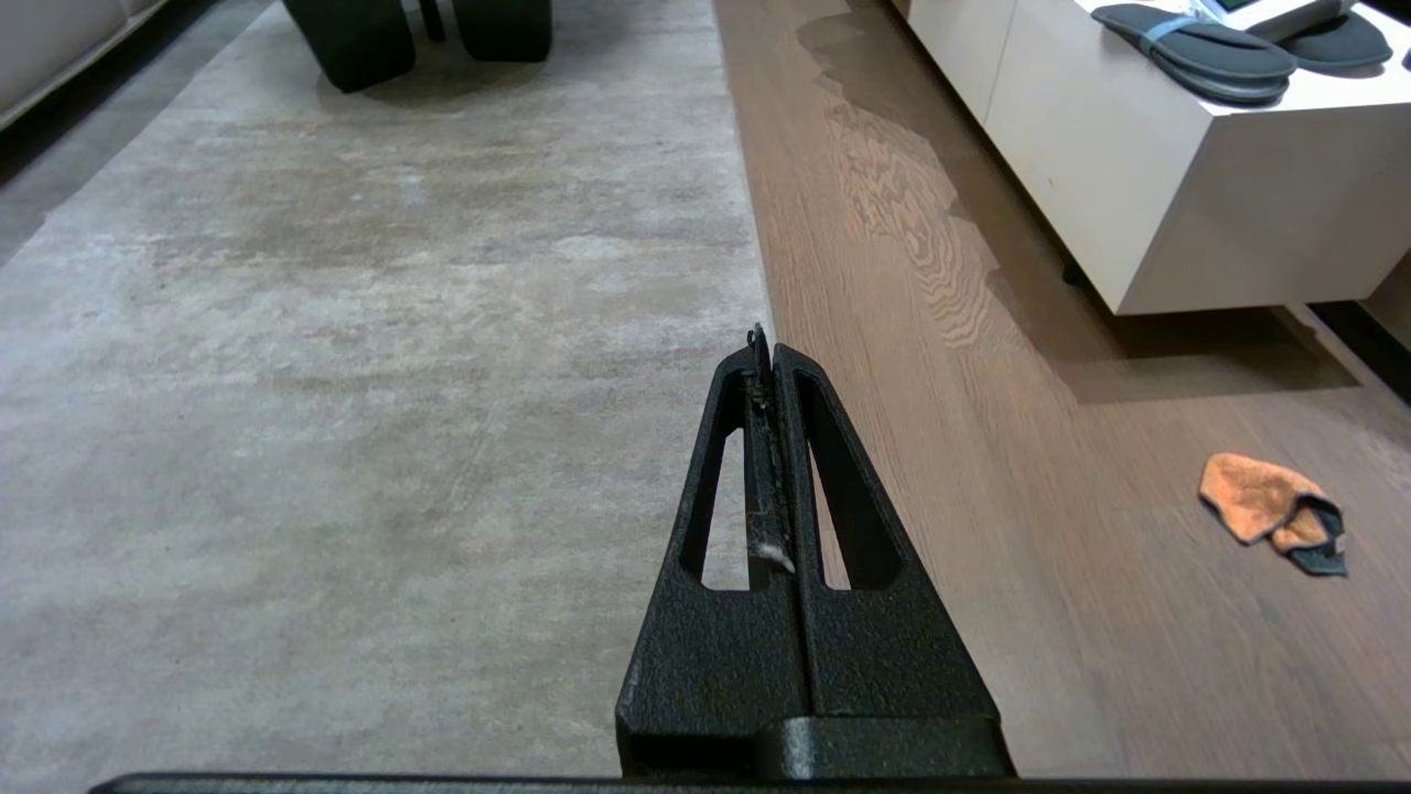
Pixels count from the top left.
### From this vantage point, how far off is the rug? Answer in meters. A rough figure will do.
about 1.2 m

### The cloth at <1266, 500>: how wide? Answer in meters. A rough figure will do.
about 0.1 m

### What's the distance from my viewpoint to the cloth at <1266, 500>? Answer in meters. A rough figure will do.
about 0.9 m

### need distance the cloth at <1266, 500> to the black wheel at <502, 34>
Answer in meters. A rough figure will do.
about 1.9 m

